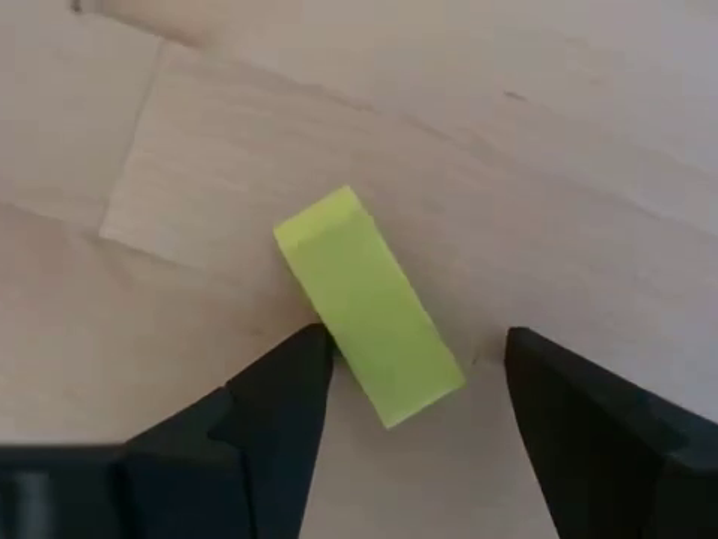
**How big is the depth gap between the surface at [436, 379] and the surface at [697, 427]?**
4.7cm

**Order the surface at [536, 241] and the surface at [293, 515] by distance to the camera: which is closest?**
the surface at [293, 515]

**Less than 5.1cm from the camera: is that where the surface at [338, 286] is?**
no

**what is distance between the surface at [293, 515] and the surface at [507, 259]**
7.6cm

